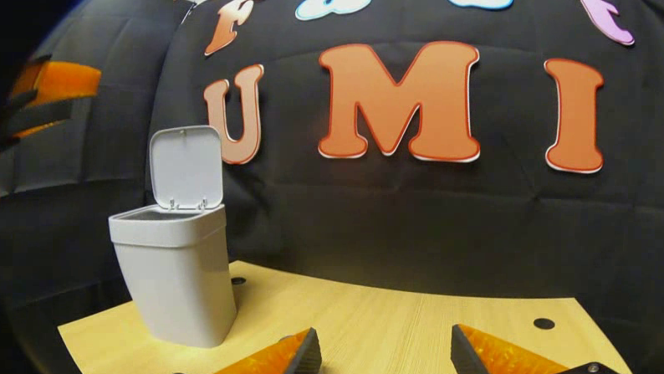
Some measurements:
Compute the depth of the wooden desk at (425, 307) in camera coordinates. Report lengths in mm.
505 mm or so.
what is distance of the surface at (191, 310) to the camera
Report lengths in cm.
Roughly 36.0 cm.
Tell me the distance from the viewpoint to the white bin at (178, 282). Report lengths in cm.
I'd say 35.4 cm.
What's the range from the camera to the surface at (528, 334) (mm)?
The depth is 334 mm.
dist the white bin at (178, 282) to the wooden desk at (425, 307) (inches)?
It comes to 19.7 in.
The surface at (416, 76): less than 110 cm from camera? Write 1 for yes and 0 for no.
1
